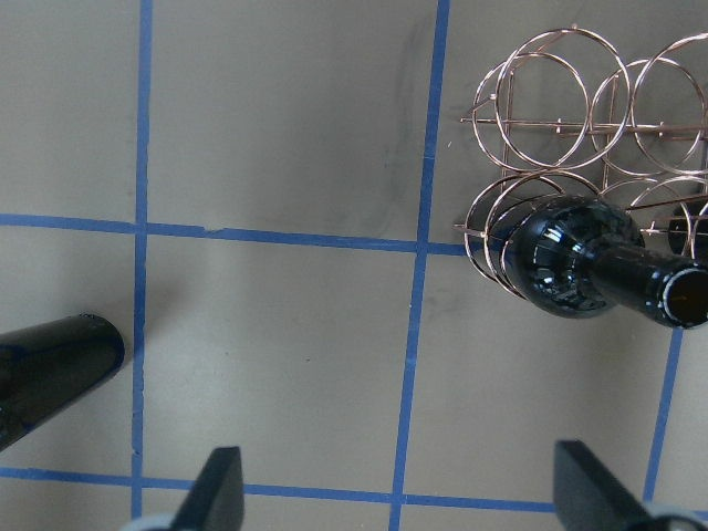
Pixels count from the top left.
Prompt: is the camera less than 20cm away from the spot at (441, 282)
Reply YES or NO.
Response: NO

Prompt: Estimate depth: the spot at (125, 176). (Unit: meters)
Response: roughly 0.438m

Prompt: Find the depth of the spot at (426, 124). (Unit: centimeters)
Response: roughly 43.3cm

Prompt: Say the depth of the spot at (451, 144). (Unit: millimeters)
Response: roughly 435mm

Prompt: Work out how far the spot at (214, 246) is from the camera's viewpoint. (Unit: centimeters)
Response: roughly 44.7cm

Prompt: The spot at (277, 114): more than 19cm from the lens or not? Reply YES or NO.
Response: YES

